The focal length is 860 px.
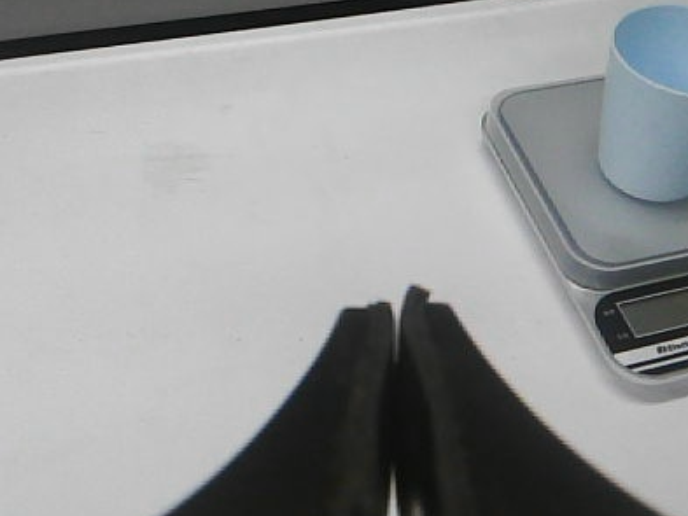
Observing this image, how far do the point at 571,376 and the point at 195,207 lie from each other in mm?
229

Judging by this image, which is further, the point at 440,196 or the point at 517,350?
the point at 440,196

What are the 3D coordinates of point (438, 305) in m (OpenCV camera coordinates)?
(0.013, 0.006, 0.120)

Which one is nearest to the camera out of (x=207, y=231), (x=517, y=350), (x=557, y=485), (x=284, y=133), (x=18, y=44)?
(x=557, y=485)

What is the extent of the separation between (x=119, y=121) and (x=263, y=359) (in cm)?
20.7

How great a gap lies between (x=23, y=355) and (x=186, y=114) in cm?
19.0

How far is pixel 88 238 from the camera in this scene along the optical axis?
1.593ft

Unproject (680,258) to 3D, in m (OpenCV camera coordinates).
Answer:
(0.169, 0.000, 0.428)

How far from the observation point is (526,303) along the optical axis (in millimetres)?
452

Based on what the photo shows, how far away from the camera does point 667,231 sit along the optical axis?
436 mm

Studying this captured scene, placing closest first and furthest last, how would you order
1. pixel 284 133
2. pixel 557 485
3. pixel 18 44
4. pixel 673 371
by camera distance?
pixel 557 485, pixel 673 371, pixel 284 133, pixel 18 44

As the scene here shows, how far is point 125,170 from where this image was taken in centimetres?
52.0

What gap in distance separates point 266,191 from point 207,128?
7.0cm

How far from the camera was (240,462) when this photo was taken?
8.2 centimetres

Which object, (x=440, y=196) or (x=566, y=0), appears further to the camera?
(x=566, y=0)

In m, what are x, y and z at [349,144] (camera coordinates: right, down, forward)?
(0.003, -0.071, 0.535)

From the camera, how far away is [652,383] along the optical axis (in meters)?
0.418

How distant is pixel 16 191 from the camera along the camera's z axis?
20.08 inches

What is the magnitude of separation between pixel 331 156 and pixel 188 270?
0.383 feet

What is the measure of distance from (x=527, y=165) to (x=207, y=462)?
0.226 meters

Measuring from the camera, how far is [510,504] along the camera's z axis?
7.2cm

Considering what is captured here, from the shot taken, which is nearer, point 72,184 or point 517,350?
point 517,350

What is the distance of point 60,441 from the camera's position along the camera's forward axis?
407 millimetres
